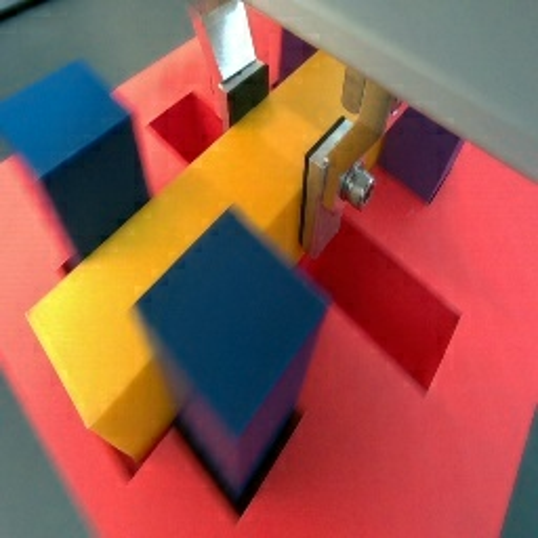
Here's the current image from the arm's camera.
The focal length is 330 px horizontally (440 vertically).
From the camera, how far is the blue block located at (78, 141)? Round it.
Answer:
approx. 3 in
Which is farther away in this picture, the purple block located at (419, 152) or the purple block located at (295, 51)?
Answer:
the purple block located at (295, 51)
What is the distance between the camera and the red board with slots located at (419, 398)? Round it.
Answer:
approx. 5 in
